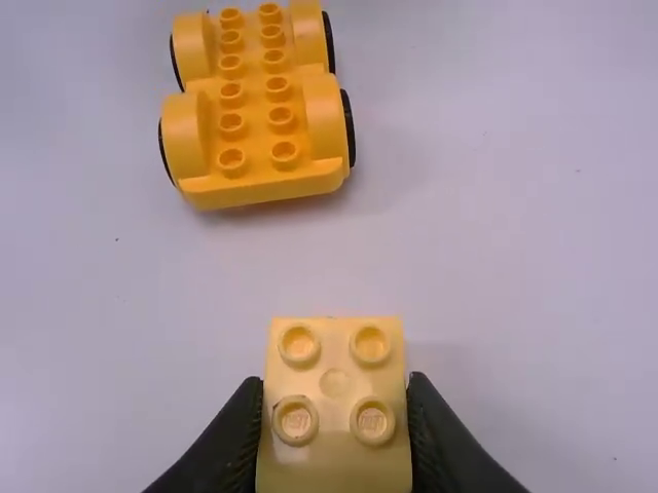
Compute the distance from the fingertips to the small yellow block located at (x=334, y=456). I need it in m.
=> 0.015 meters
